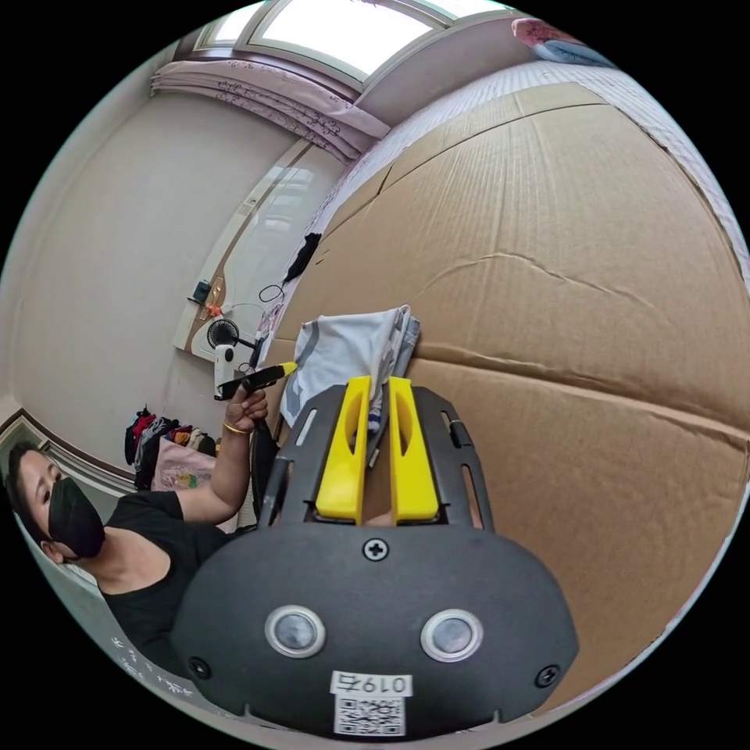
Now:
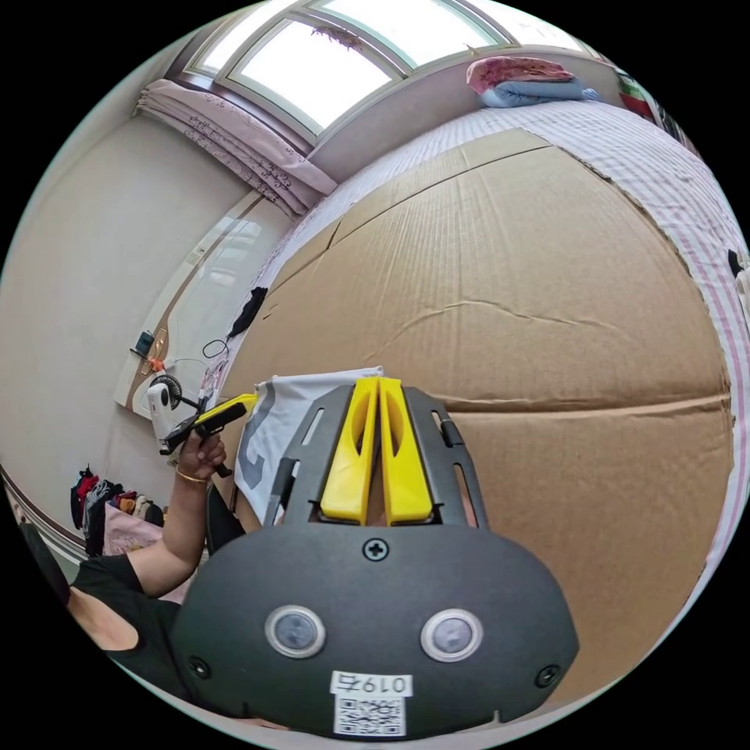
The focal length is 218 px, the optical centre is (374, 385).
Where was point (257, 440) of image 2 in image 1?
[303, 374]
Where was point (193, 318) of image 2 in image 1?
[249, 265]
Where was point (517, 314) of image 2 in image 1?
[550, 272]
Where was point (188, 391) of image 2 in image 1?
[245, 333]
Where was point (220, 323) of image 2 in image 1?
[276, 269]
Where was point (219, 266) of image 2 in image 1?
[273, 213]
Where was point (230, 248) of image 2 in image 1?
[282, 195]
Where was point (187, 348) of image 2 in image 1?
[244, 294]
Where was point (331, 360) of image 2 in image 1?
[371, 306]
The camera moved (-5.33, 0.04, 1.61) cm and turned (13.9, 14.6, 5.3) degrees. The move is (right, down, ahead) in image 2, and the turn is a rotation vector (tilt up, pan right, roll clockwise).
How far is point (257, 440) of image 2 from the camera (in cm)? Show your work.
In image 1: (303, 374)
Lens distortion: too large to triangulate
Estimated depth ≈ 56.2 cm
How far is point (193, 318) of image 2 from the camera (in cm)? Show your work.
In image 1: (249, 265)
Lens distortion: too large to triangulate
Estimated depth ≈ 207.4 cm
